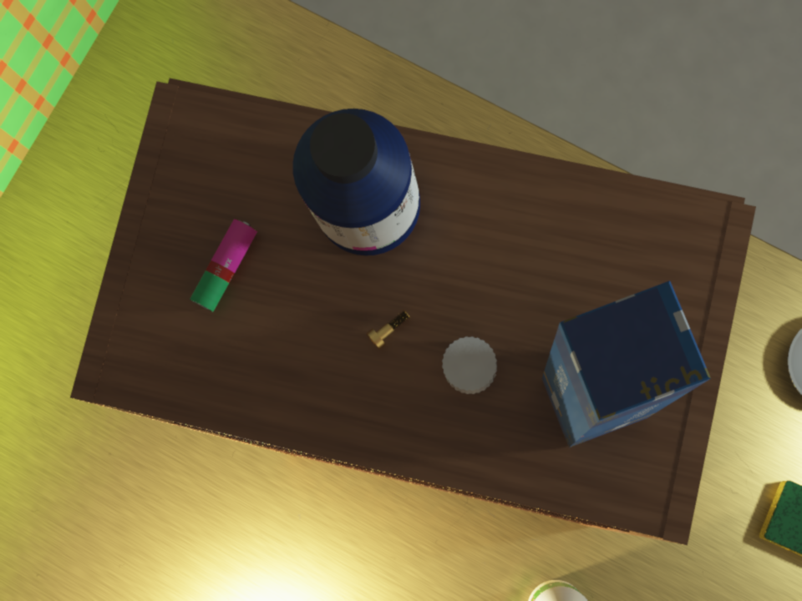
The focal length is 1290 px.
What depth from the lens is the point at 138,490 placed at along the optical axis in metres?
1.404

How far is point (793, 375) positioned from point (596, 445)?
0.724 meters

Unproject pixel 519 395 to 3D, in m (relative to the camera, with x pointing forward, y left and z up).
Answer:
(0.683, -0.062, -0.050)

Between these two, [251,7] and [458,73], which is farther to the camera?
[458,73]

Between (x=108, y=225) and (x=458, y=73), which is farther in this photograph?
(x=458, y=73)

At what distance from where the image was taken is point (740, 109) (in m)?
2.200

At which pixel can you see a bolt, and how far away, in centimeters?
(386,330), 68.5 centimeters

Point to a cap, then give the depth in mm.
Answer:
[469,365], 668 mm

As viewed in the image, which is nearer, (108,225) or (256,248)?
(256,248)

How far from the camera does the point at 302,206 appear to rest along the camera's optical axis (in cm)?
70.8

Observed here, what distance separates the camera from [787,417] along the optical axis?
136.5cm

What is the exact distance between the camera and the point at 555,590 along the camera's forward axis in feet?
3.990

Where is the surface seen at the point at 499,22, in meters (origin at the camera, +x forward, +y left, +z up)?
(2.257, -0.173, 0.484)

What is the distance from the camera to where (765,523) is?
1.337 m

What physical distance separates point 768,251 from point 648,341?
973 mm

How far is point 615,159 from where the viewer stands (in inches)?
86.73

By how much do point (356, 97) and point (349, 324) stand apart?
79.9 centimetres

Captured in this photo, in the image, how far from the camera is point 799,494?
131.9 centimetres

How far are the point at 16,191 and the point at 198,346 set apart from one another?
84.9 centimetres
